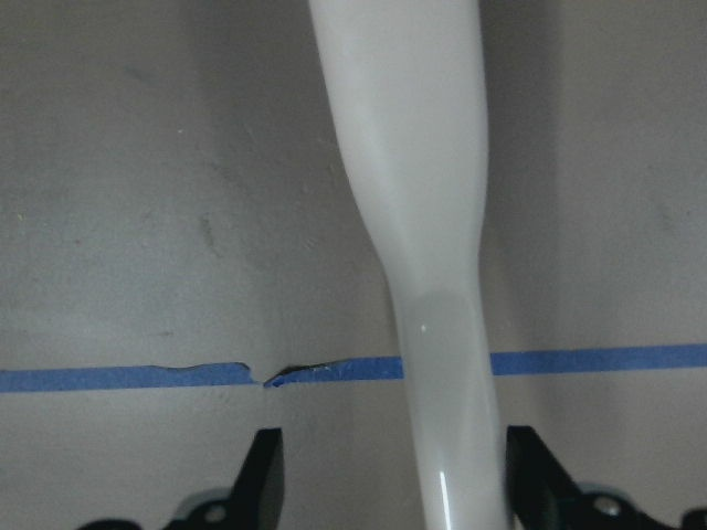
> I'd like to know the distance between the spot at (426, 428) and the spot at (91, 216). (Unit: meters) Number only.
0.142
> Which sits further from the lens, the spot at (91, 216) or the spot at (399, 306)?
spot at (91, 216)
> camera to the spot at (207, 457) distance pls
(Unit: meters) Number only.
0.218
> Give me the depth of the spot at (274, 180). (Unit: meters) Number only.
0.182
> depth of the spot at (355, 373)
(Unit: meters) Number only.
0.203
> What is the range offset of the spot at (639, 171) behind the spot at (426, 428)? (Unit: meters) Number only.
0.037
